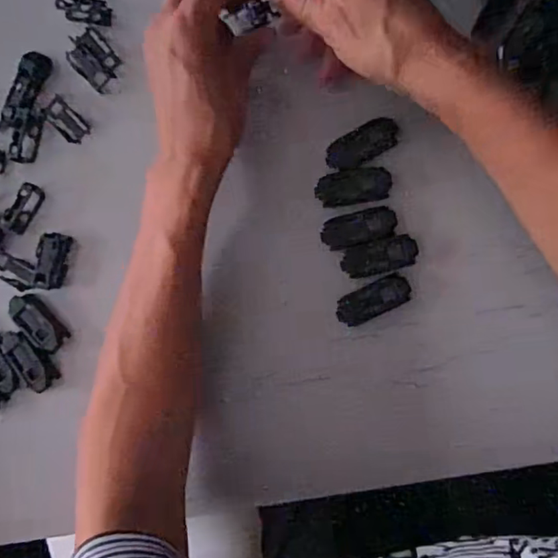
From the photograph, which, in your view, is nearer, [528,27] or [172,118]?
[172,118]

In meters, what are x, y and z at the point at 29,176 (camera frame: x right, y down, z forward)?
(-0.194, -0.080, 0.401)

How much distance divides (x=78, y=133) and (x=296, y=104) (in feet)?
0.56

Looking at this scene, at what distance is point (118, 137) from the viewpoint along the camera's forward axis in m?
0.40

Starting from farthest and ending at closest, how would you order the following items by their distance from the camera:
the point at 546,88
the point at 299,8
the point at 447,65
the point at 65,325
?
the point at 65,325 → the point at 546,88 → the point at 299,8 → the point at 447,65

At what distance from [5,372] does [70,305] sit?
0.229 ft

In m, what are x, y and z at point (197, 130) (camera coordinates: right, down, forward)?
(-0.050, -0.090, 0.317)

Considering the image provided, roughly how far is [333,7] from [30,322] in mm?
296

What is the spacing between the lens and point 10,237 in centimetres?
39.7

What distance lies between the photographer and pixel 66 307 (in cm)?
39.0

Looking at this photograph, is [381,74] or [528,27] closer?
[381,74]

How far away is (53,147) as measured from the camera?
0.40 m

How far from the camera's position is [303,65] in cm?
35.3

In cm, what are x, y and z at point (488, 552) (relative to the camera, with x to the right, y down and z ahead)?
(10.8, 14.2, 28.5)

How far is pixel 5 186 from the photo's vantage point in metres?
0.40

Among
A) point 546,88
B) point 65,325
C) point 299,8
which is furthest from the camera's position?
point 65,325

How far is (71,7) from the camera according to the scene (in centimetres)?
39.2

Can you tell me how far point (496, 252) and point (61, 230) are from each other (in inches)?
12.25

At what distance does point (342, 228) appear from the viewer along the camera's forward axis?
36.6 cm

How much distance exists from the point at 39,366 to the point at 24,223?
4.30 inches

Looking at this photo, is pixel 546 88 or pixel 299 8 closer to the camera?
pixel 299 8

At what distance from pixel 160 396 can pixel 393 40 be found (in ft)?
0.78

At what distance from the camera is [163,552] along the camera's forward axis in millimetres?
286
